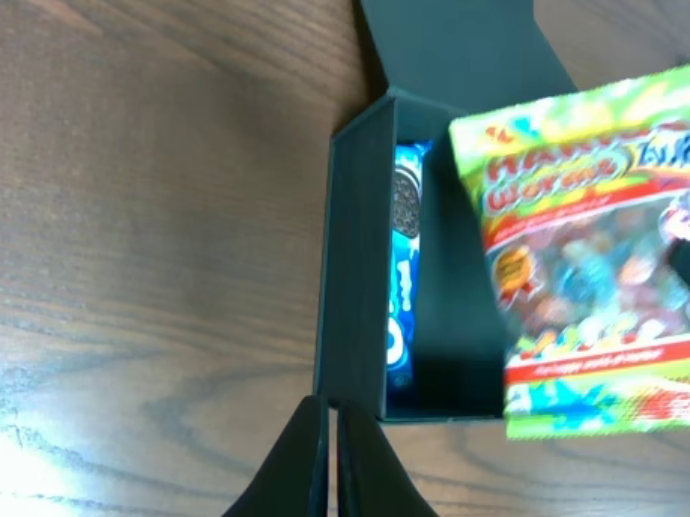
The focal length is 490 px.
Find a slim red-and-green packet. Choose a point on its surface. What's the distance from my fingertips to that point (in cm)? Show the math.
Where the fingertips would meet: at (326, 419), depth ~ 9.5 cm
Slim red-and-green packet: at (612, 170), depth ~ 24.3 cm
Ahead = object depth - fingertip depth = 24.3 - 9.5 = 14.8 cm
Right of the fingertips ~ 14.2 cm
Down from the fingertips ~ -7.2 cm
Distance = sqrt(ahead**2 + right**2 + down**2) = sqrt(14.8**2 + 14.2**2 + (-7.2)**2) = 21.7 cm
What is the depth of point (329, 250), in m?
0.33
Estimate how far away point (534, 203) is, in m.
0.25
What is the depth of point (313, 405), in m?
0.09
